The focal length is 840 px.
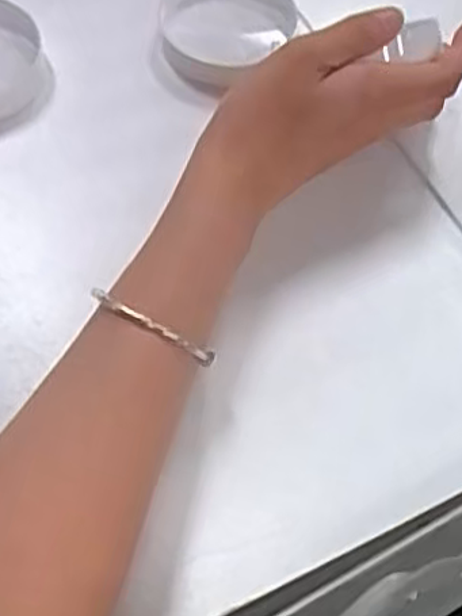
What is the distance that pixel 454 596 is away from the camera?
0.297 metres

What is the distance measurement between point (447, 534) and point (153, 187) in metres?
0.236

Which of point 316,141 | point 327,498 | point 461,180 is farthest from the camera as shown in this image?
point 461,180

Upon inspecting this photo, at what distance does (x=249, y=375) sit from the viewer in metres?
0.392

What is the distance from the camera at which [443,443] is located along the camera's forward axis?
1.175 ft

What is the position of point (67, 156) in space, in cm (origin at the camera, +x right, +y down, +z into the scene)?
(-8.3, -7.8, 45.5)

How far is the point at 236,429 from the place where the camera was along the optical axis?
0.375 meters

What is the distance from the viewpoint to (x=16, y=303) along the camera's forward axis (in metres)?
0.406

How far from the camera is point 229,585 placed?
33.4 cm

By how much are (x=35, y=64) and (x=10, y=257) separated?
12.4 cm

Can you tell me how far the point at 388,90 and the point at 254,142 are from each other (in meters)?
0.069

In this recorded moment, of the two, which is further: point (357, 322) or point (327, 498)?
point (357, 322)

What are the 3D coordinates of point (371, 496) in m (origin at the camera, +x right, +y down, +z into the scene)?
(0.059, 0.079, 0.347)

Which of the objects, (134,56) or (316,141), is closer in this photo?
(316,141)

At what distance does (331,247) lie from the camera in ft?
1.414

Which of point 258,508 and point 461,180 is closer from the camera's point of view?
point 258,508

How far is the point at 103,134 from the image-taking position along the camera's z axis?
463 mm

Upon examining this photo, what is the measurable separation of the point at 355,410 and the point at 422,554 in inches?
3.31

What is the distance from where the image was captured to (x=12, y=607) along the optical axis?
0.282m

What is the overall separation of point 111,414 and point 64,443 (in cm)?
2.1

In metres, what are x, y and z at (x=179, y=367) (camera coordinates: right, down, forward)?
(-0.020, 0.024, 0.346)

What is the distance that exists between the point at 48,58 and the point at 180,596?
30.7cm

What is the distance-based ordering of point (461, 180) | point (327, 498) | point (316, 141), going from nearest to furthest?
point (327, 498)
point (316, 141)
point (461, 180)
